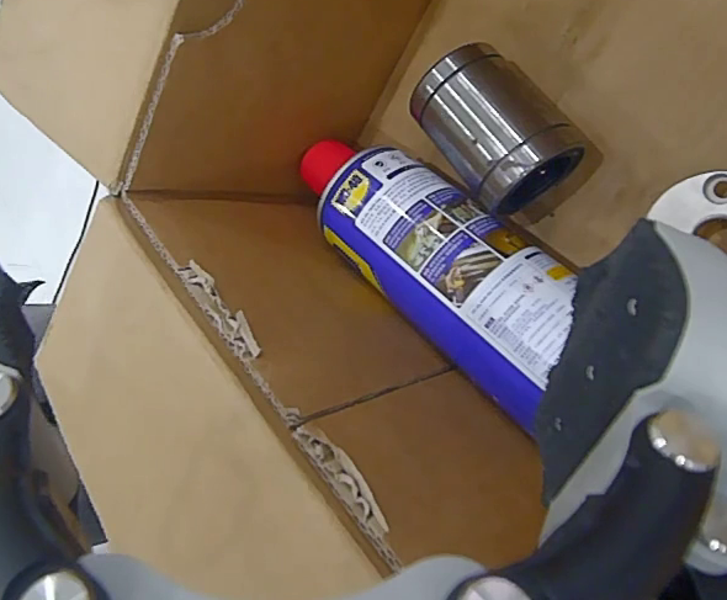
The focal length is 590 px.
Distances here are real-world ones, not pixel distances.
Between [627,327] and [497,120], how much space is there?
0.619 feet

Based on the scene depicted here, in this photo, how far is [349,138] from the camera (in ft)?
1.178

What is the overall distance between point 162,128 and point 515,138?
16.3 centimetres

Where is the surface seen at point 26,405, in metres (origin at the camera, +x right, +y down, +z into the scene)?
(-0.048, 0.015, 0.080)

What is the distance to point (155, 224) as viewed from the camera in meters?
0.268

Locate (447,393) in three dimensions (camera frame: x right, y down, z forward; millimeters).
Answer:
(35, 41, 272)

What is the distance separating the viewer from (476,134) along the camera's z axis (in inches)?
10.34

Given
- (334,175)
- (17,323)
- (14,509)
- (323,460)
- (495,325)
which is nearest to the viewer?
(14,509)

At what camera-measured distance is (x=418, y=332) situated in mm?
301

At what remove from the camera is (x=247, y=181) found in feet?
1.064

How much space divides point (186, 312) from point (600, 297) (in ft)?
0.587

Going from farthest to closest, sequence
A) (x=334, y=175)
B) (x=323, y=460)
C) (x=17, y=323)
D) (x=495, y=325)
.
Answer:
(x=334, y=175)
(x=495, y=325)
(x=323, y=460)
(x=17, y=323)

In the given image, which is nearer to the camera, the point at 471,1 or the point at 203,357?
the point at 203,357

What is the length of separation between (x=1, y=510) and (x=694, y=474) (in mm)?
81

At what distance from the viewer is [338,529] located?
196mm

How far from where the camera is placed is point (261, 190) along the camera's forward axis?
1.106ft

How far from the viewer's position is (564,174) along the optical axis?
0.929 feet

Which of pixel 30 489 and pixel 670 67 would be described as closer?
pixel 30 489

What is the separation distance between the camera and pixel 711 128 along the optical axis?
0.251 m

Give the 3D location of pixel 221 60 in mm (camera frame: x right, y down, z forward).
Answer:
(-68, -112, 258)

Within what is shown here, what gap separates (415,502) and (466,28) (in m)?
0.241

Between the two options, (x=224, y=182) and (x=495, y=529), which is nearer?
(x=495, y=529)

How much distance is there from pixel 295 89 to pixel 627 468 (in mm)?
269
